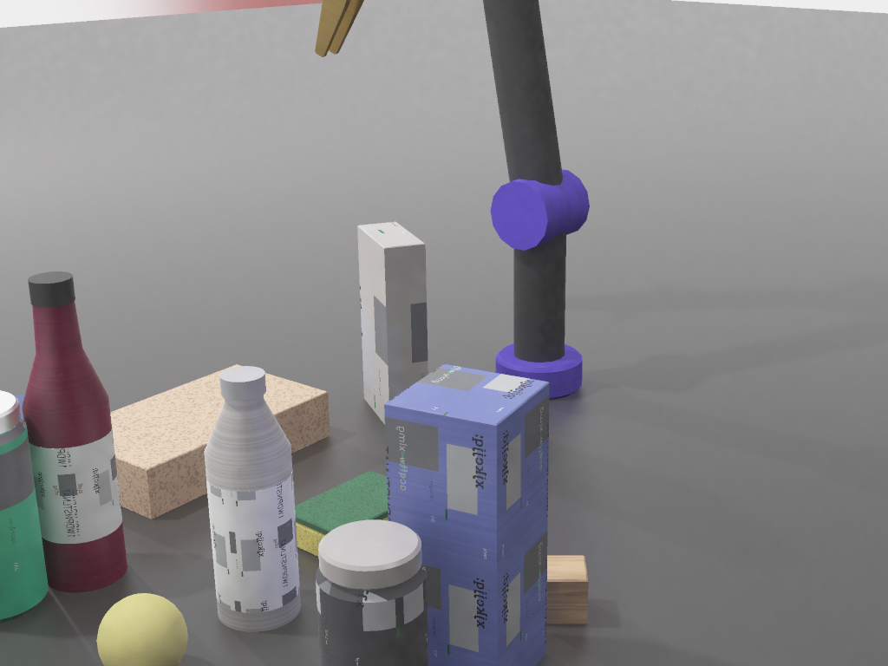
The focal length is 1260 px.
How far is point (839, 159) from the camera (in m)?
2.372
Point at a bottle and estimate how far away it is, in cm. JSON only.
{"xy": [251, 508], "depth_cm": 83.5}
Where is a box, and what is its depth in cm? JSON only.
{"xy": [475, 509], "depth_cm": 73.4}
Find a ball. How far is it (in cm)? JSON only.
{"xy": [142, 632], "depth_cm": 78.2}
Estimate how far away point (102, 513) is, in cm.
90.9
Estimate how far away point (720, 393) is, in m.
1.266
